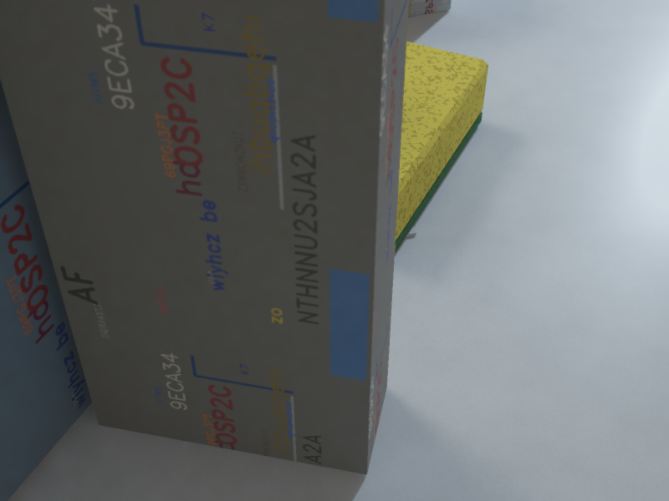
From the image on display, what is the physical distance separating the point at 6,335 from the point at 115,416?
5.6 cm

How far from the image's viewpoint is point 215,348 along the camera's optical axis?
269 millimetres

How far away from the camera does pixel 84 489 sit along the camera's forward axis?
292mm

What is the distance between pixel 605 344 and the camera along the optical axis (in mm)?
337

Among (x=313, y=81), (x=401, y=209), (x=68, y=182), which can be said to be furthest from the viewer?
(x=401, y=209)

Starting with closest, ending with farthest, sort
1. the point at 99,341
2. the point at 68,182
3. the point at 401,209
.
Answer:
the point at 68,182, the point at 99,341, the point at 401,209

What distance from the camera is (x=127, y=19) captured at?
20.0 centimetres

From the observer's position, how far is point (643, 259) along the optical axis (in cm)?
37.0

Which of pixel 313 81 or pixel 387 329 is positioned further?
pixel 387 329

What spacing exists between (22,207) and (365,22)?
11.6 cm

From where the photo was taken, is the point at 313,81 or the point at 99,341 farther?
the point at 99,341

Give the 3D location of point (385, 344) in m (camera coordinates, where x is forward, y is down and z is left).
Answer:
(0.294, 0.030, -0.016)

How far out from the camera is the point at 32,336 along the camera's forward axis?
0.894 ft

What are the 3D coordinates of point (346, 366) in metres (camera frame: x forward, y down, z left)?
(0.262, 0.033, -0.003)

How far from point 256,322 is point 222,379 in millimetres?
30

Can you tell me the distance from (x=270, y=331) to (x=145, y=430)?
0.075m

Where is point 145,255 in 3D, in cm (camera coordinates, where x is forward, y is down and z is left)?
(24.9, 0.1, 5.1)

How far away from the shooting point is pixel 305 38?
194 millimetres

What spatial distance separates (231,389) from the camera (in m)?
0.280

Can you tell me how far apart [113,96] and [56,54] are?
15mm

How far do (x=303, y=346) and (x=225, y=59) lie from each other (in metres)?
0.091

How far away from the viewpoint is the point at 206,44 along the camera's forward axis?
20.0cm

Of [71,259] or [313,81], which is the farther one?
[71,259]
